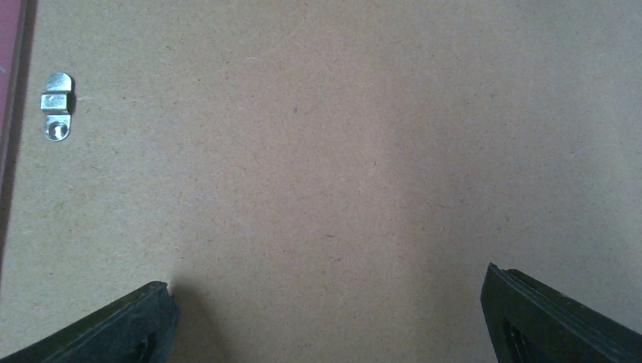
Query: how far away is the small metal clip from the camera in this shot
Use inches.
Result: 4.4 in
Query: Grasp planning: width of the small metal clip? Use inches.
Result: 0.4 in
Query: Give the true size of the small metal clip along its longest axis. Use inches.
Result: 1.0 in
